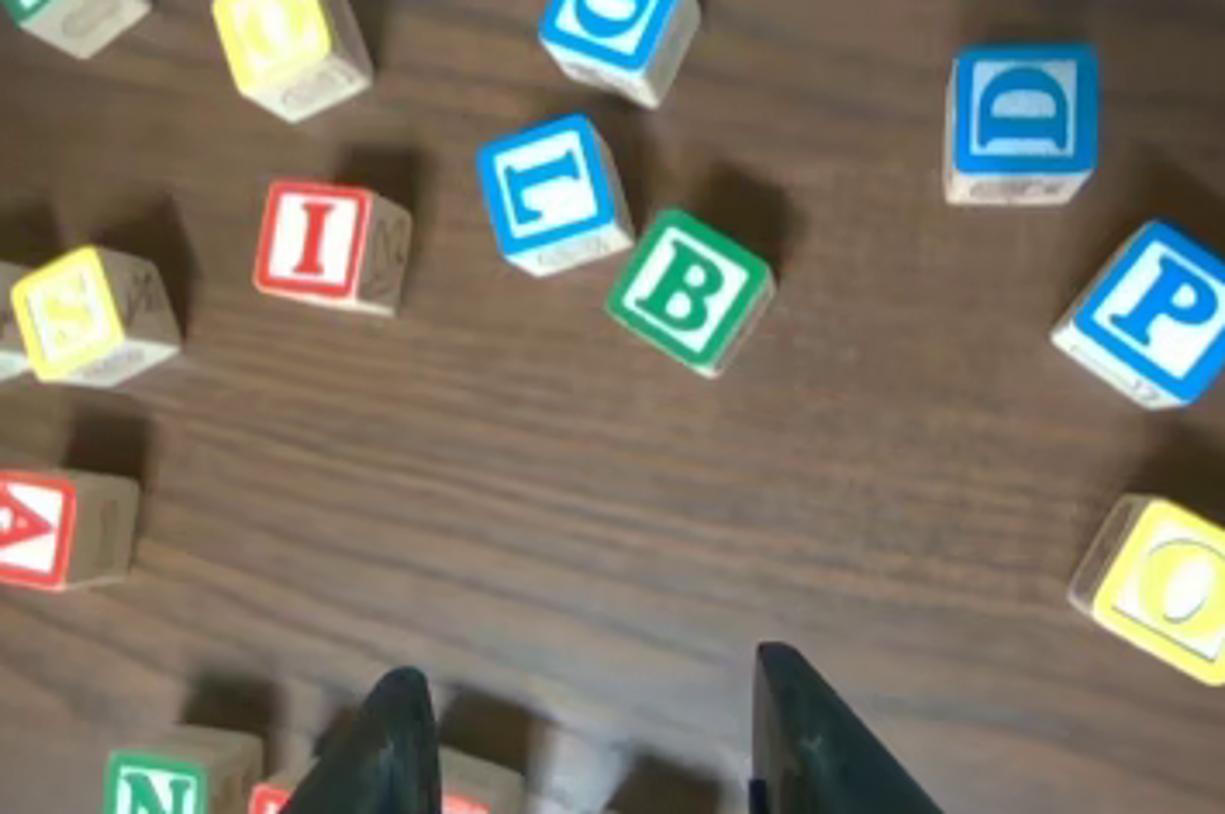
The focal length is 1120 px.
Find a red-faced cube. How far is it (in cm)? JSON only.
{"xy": [339, 229], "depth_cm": 29.4}
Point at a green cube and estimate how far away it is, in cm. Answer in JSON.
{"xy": [691, 294], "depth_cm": 26.9}
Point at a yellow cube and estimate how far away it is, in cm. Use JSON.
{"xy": [1174, 588], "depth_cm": 23.6}
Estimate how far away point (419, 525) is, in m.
0.312
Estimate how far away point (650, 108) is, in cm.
30.7
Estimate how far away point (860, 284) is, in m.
0.289
